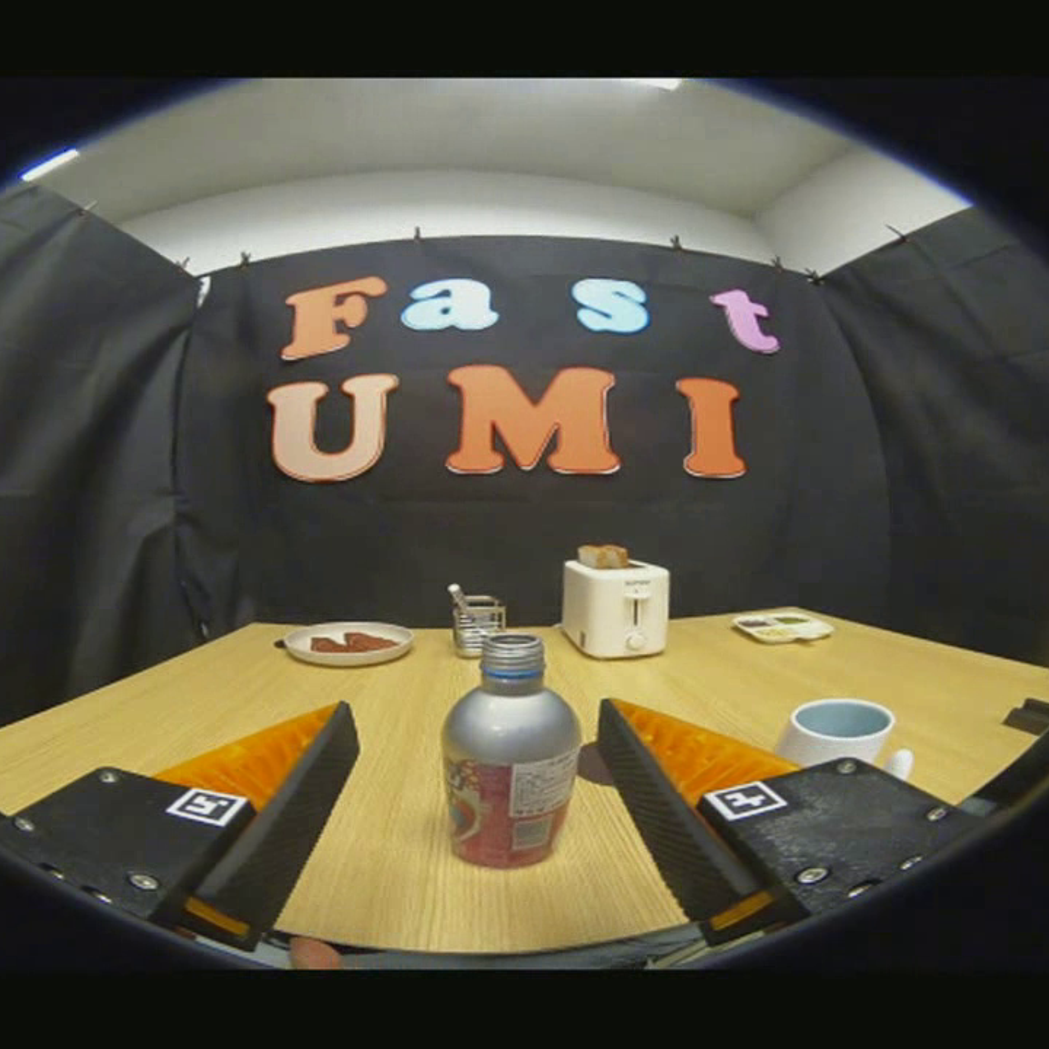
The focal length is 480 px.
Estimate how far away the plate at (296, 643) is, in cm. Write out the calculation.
Physical size ~ 18.8 cm
Edge pixels: (283, 643), (411, 643)
Apparent size = 411 - 283 = 128 px
Distance from the camera = focal length * physical size / apparent size = 480 * 18.8 / 128 = 70.5 cm
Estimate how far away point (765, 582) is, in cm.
79.8
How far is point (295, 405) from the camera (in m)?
0.852
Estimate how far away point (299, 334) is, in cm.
84.8
